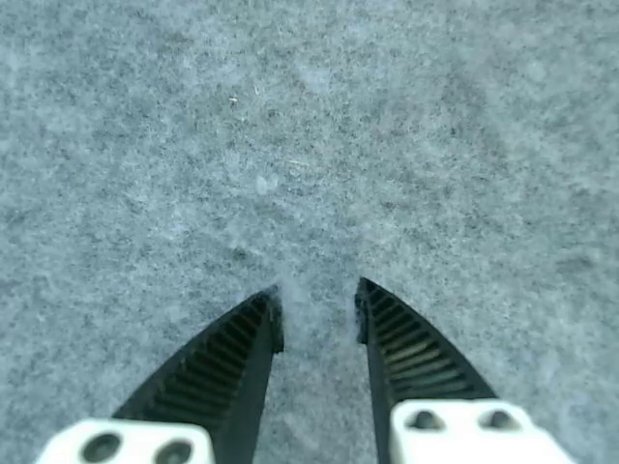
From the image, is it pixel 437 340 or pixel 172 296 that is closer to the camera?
pixel 437 340

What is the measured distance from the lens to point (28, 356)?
13.3 centimetres

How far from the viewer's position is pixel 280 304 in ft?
0.429

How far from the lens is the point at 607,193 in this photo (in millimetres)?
128

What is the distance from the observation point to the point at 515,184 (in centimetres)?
13.0

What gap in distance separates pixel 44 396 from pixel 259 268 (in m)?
0.076

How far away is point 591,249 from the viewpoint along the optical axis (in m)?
0.128

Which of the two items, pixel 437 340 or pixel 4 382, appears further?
pixel 4 382

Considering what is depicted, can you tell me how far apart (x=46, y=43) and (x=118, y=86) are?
28mm

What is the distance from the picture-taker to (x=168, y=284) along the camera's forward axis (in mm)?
132

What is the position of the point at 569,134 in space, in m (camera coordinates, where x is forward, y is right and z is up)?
(0.130, 0.077, 0.029)

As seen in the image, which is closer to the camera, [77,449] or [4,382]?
[77,449]

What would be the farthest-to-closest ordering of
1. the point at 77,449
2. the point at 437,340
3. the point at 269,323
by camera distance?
1. the point at 269,323
2. the point at 437,340
3. the point at 77,449

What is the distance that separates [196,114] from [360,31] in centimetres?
5.6

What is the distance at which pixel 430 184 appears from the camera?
0.131 m

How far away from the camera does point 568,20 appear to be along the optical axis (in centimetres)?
13.1

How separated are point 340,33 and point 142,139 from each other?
69 mm

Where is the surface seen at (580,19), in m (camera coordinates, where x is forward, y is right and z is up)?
(0.131, 0.082, 0.064)

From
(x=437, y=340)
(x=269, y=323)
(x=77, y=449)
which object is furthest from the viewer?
(x=269, y=323)

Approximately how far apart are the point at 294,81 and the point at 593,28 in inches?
3.58

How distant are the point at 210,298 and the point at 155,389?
0.046m

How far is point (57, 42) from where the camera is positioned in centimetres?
13.8

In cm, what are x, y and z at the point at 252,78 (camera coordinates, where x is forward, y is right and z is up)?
(13.5, -1.7, 4.7)
